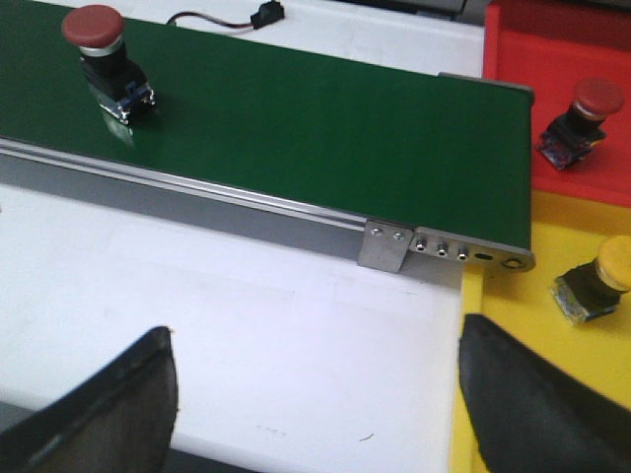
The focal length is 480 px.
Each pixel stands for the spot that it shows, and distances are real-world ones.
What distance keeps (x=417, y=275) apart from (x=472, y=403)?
0.916 ft

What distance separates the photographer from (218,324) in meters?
0.361

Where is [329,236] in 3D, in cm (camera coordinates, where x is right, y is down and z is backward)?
(0.9, 0.9, -40.0)

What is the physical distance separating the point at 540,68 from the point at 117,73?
405 mm

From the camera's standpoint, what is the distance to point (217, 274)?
382 millimetres

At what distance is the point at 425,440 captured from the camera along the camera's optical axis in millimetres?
324

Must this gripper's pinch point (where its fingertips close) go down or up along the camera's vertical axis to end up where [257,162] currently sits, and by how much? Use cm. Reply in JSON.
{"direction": "up", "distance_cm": 7.8}

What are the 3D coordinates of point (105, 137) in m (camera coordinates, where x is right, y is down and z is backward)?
(-0.157, -0.065, -0.357)

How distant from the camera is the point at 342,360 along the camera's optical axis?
0.349m

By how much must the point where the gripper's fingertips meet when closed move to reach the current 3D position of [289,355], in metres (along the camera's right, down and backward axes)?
(-0.022, 0.062, -0.233)

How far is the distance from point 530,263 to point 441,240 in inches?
2.38

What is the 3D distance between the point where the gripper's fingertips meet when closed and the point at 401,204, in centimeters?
22.8

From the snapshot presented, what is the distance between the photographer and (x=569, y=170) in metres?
0.432

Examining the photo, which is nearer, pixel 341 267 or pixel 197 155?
pixel 197 155

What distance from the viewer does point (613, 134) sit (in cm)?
45.6

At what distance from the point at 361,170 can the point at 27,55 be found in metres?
0.287

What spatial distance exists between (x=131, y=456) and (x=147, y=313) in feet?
0.956

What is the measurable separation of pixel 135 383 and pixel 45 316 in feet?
1.046

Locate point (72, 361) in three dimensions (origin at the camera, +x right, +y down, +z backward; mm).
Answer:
(-175, 96, -346)

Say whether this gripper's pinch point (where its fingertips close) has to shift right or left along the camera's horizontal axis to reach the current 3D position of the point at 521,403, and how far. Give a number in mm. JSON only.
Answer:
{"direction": "right", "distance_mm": 35}

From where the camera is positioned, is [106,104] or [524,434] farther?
[106,104]

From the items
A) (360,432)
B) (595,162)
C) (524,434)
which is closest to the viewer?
(524,434)

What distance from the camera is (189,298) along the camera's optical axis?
0.371m

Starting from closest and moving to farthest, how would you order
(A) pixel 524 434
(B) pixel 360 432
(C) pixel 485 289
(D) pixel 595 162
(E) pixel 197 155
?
(A) pixel 524 434
(B) pixel 360 432
(E) pixel 197 155
(C) pixel 485 289
(D) pixel 595 162

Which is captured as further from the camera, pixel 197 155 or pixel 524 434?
pixel 197 155

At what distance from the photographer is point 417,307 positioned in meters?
0.371

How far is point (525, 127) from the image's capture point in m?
0.369
